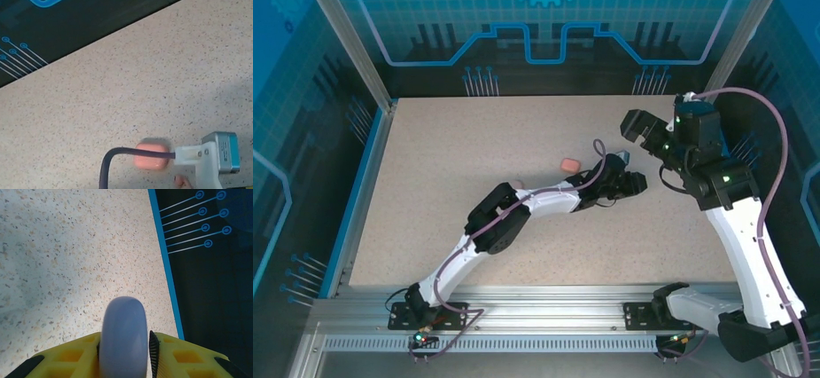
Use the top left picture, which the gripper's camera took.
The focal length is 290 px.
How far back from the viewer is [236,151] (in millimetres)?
291

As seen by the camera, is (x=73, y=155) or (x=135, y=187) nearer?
(x=135, y=187)

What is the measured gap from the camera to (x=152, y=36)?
0.621 metres

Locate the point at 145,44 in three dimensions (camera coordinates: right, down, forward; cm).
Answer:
(4.1, -10.8, 62.0)

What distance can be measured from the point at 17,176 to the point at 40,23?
0.348m

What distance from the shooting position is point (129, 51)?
24.98 inches

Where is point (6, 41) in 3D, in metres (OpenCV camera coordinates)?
(-0.287, -0.127, 0.685)

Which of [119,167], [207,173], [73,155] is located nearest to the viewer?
[207,173]

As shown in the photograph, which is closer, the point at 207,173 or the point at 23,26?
the point at 207,173

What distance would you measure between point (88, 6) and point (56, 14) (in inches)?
2.88

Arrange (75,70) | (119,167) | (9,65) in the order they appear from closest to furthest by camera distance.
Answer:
(119,167) → (75,70) → (9,65)

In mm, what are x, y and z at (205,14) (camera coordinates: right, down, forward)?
(159, -162, 575)

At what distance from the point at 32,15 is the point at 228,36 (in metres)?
0.411

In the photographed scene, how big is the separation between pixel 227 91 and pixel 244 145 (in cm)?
9.5

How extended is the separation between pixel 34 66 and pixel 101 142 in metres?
0.328

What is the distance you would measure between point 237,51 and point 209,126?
0.145m

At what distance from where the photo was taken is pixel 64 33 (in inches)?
26.78

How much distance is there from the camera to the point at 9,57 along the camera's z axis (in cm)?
73.2

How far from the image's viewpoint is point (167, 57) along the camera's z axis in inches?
22.67

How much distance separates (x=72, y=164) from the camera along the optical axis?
58.0 centimetres

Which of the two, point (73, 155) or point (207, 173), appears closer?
point (207, 173)

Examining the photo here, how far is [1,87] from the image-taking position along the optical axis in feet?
2.720

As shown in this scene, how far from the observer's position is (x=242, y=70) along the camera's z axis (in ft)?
1.596
